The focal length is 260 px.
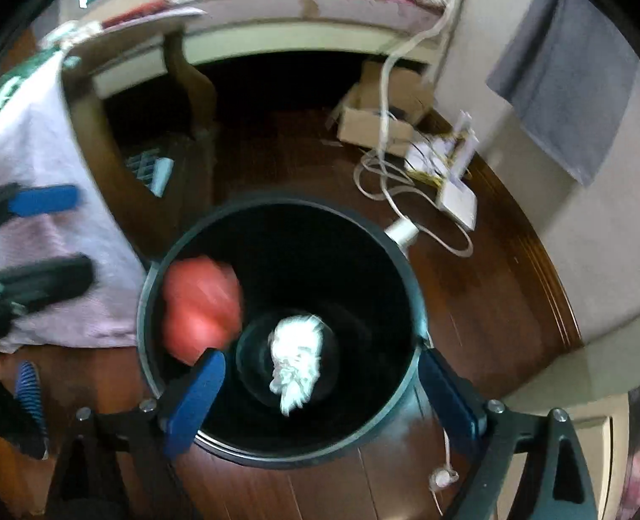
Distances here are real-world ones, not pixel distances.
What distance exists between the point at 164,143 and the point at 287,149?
0.356 meters

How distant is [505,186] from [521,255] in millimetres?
204

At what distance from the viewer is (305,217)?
265mm

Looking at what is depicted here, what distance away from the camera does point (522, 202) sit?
530mm

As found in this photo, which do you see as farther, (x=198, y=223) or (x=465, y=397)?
(x=198, y=223)

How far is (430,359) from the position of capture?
0.302ft

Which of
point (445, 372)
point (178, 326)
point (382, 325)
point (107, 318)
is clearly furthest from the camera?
point (107, 318)

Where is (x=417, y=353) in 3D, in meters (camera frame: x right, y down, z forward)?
(0.075, 0.070, 0.178)

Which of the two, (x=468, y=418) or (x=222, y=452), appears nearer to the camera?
(x=468, y=418)

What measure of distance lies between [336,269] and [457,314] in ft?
1.032

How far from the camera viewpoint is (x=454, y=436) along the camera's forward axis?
0.207ft

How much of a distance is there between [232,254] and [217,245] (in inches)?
1.10

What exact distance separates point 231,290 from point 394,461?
1.229 ft

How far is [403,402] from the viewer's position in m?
0.162

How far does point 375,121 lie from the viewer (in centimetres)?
62.8

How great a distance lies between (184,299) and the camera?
0.198m

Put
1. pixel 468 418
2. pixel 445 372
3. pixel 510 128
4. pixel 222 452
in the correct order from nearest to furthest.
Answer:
pixel 468 418
pixel 445 372
pixel 222 452
pixel 510 128

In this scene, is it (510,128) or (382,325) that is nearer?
(382,325)

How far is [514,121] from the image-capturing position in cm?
47.6

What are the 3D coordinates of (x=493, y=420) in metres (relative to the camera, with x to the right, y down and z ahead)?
(0.054, 0.048, 0.054)

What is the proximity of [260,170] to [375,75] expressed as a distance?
21.14 inches

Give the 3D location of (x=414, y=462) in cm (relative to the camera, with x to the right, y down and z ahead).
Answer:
(16.1, 33.6, 31.4)

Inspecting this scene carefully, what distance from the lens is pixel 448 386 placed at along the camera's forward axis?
0.076 metres
